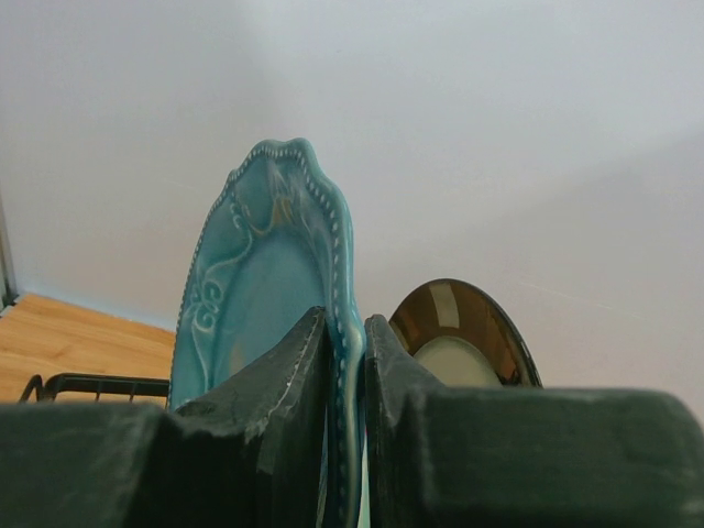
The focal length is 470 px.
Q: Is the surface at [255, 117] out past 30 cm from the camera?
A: yep
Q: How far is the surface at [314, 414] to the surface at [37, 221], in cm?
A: 65.9 cm
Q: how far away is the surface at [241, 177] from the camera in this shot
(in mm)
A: 217 mm
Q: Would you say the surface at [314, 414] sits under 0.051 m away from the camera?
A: nope
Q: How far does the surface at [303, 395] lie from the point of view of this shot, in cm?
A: 8.6 cm
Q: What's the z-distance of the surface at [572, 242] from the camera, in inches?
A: 22.4 in
